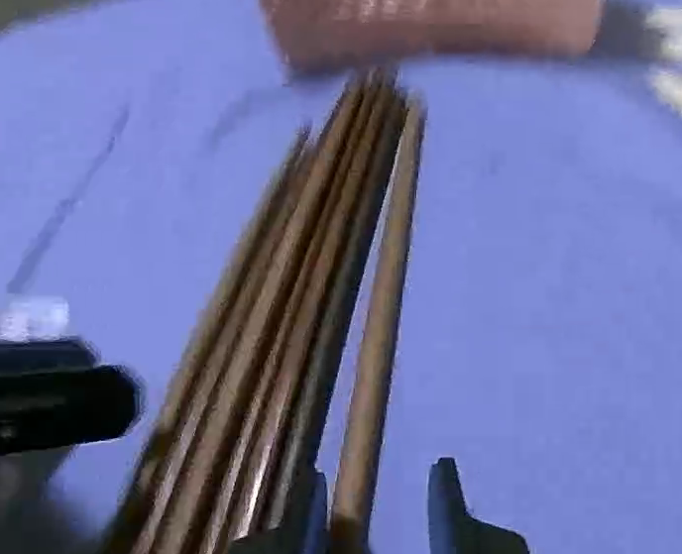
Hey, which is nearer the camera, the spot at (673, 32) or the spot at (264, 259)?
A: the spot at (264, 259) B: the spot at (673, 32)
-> A
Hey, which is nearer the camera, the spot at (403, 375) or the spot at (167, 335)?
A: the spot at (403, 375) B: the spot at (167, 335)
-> A
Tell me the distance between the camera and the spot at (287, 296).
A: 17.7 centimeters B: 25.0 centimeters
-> A
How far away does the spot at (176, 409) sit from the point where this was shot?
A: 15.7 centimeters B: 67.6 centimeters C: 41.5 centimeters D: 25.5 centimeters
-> A
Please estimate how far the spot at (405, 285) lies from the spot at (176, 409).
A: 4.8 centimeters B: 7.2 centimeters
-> B
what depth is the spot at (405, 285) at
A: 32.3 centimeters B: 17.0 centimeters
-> B
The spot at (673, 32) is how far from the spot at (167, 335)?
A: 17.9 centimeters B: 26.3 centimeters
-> B
